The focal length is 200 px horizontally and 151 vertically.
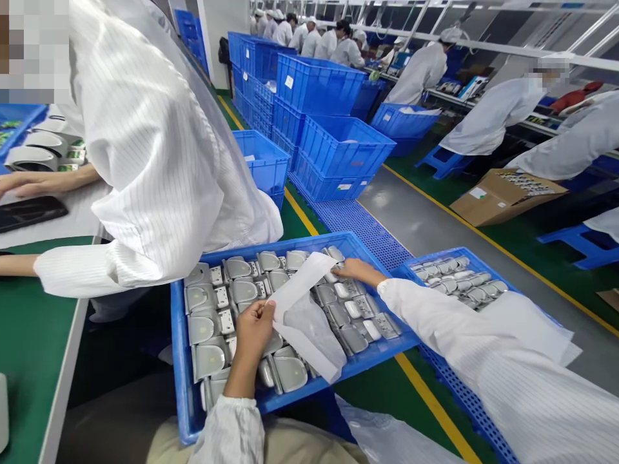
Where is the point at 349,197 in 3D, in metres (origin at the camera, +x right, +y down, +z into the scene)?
(0.322, -0.366, 1.678)

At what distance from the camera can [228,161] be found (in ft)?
0.977

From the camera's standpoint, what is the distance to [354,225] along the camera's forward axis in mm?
1490

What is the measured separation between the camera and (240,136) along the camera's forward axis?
115.8 centimetres

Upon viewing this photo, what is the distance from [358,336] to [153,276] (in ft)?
1.652

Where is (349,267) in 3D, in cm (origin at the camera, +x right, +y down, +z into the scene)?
(11.3, 13.5, 58.4)

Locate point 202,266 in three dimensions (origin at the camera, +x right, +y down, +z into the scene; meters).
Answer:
(-0.281, 0.120, 0.513)

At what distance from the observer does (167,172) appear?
8.05 inches

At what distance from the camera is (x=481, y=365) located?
10.35 inches

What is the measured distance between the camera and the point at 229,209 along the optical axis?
0.439 m

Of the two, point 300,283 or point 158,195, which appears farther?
point 300,283

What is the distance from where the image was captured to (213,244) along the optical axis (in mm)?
524

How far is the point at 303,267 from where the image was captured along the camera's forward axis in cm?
49.6

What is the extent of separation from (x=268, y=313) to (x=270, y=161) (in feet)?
2.867

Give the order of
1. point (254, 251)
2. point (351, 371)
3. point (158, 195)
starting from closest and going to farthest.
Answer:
point (158, 195) → point (351, 371) → point (254, 251)

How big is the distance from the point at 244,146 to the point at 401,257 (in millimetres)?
1307

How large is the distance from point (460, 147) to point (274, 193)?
2.345 m

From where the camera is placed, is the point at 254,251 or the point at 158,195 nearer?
the point at 158,195

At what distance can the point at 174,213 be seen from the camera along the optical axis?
0.227 m

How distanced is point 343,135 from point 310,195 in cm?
64.6

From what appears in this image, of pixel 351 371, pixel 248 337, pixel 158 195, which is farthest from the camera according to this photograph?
pixel 351 371

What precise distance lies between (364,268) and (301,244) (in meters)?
0.204
